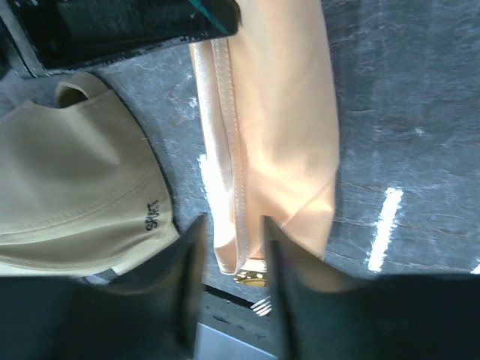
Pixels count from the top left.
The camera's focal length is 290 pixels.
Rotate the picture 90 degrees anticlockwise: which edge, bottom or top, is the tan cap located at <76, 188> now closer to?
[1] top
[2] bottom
[2] bottom
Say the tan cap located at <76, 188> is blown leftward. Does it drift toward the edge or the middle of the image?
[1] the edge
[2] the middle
[1] the edge
